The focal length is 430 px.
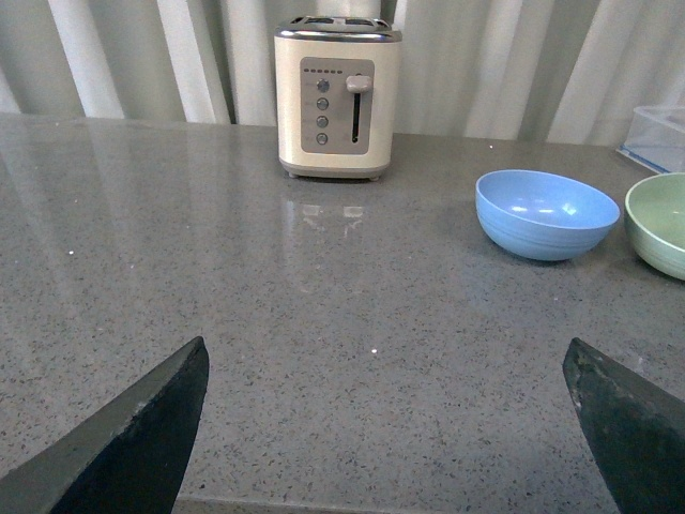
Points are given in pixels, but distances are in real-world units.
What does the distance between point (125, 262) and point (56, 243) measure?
3.47 inches

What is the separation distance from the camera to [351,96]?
497 millimetres

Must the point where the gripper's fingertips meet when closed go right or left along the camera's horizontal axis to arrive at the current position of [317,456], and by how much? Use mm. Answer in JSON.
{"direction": "left", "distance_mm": 23}

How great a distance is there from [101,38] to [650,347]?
88.5 centimetres

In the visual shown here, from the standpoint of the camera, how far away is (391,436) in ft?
0.816

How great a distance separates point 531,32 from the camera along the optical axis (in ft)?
2.229

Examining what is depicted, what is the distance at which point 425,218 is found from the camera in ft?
1.611

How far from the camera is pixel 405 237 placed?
1.485 ft

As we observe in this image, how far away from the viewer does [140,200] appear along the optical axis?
1.667 feet

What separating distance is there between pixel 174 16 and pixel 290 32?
1.123ft

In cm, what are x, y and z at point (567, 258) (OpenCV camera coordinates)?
(20.9, -0.5, 39.4)

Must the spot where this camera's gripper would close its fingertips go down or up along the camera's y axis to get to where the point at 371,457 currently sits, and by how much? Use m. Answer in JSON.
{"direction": "down", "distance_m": 0.087}

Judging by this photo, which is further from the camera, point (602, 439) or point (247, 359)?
point (247, 359)

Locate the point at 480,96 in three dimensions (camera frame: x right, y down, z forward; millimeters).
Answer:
(241, -291, 742)

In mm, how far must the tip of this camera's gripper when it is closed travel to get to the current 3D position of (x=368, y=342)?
217

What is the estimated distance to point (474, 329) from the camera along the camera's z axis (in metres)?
0.332

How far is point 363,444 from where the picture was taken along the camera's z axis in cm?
24.3

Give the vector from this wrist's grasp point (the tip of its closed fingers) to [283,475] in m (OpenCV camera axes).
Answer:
(-0.040, 0.092, 0.125)

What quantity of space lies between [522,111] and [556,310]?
518 millimetres

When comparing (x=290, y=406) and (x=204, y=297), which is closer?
(x=290, y=406)

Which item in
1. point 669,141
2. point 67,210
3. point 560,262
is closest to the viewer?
point 560,262

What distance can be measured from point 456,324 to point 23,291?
35.5 centimetres

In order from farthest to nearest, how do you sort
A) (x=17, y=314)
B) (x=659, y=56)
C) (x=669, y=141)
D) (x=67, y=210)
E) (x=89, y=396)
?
(x=659, y=56) > (x=669, y=141) > (x=67, y=210) > (x=17, y=314) > (x=89, y=396)

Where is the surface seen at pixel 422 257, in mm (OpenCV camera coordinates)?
(78, -6, 418)

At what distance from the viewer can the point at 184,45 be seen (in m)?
0.718

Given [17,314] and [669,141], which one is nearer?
[17,314]
